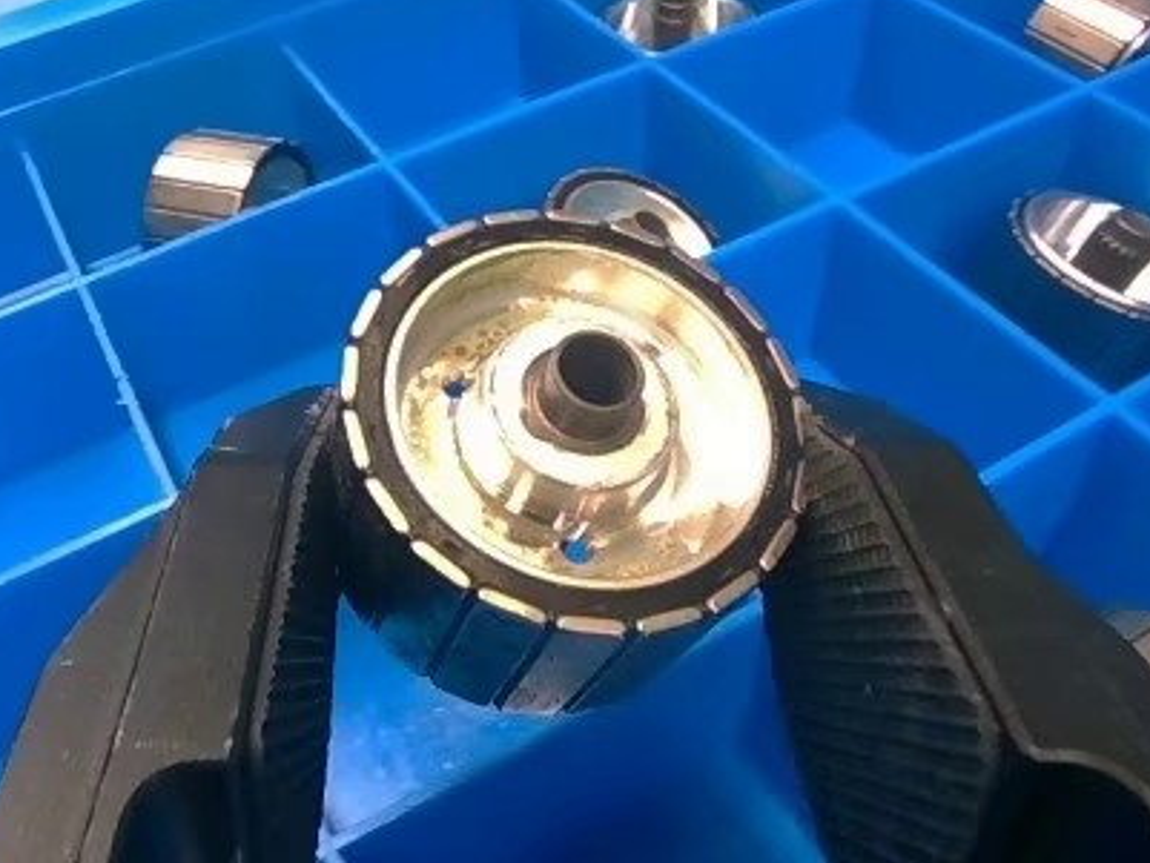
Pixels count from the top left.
The ridged silver metal roller at (577, 420) less wide than 10 millimeters? Answer yes or no. -> No.
What's the z-distance of the ridged silver metal roller at (577, 420) from the camera? -> 79 millimeters.
